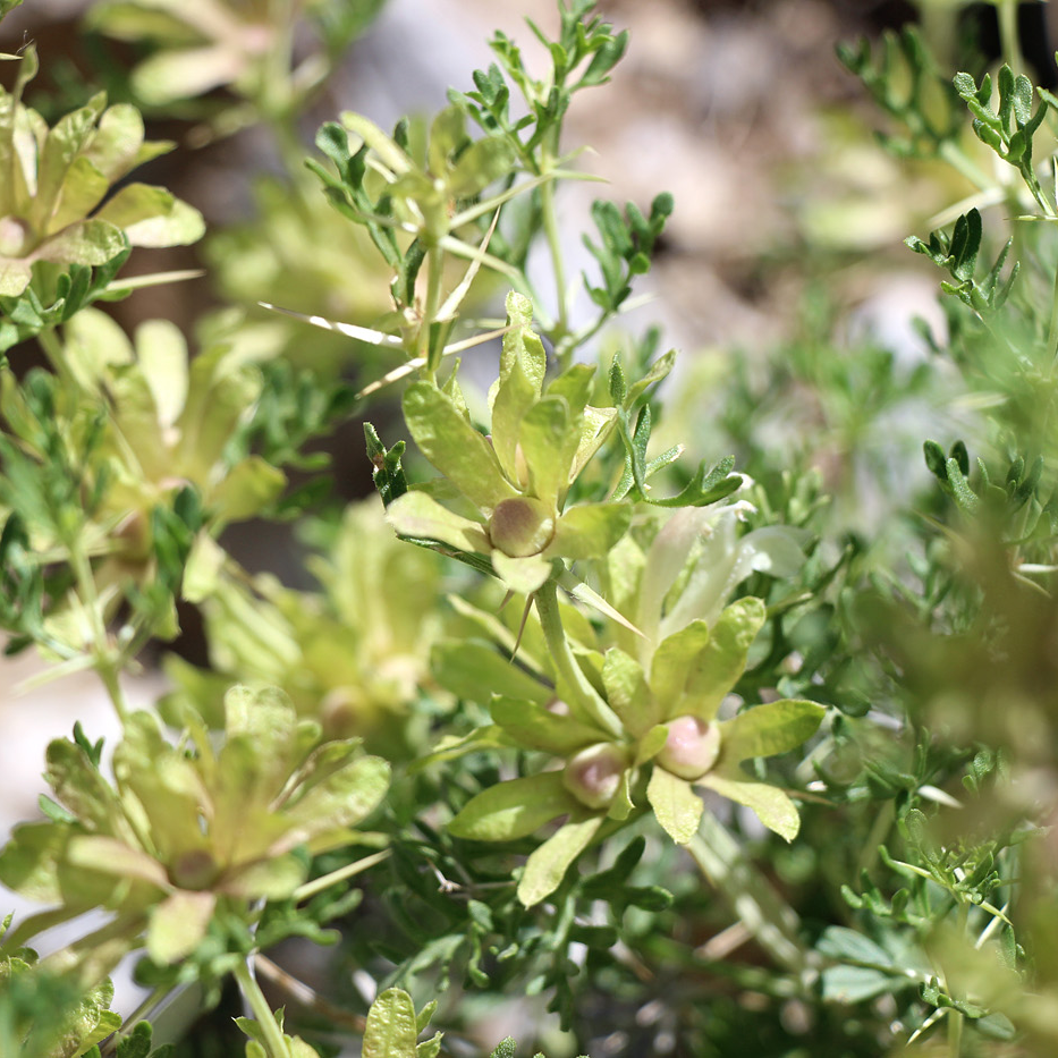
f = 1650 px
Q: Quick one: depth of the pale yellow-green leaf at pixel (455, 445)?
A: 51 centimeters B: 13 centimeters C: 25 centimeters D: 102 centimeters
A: B
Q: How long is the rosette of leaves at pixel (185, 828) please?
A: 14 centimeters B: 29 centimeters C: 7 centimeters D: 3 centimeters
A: D
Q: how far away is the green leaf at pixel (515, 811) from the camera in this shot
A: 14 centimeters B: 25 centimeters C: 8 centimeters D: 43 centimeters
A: A
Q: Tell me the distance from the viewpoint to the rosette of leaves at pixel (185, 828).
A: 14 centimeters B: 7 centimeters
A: A
